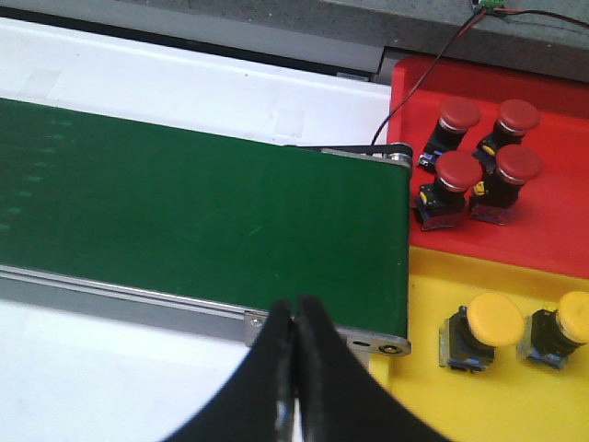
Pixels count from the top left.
### In this image, is the yellow tray seen at column 518, row 401 less than 200 mm from the tips of the fingers? (Y/N)
N

### Advance the TCP 200 mm along its approach direction: would it remain short of the red tray seen at column 545, row 237? (Y/N)
Y

### Would you say the red tray seen at column 545, row 237 is left or right of the gripper? Answer in a sentence.
The answer is right.

### Right or left: which way to slide the gripper toward the green conveyor belt seen at column 111, row 200? Answer in a sentence.
It's left for the green conveyor belt seen at column 111, row 200.

### How far are you from the red button seen at column 458, row 170? Measure from the fingertips. Measure in millimeters. Tell me briefly.
Around 295 mm, I'd say.

